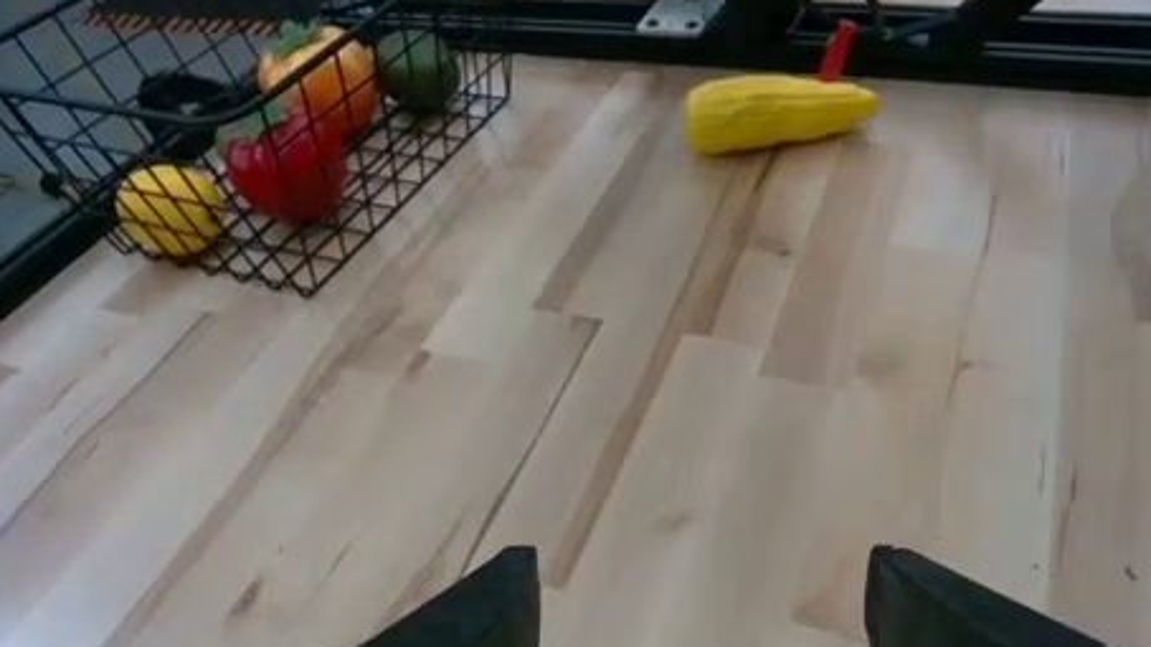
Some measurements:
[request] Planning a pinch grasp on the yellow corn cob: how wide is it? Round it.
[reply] 4 centimeters
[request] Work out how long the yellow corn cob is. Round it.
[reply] 12 centimeters
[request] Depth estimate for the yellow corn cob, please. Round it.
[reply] 50 centimeters
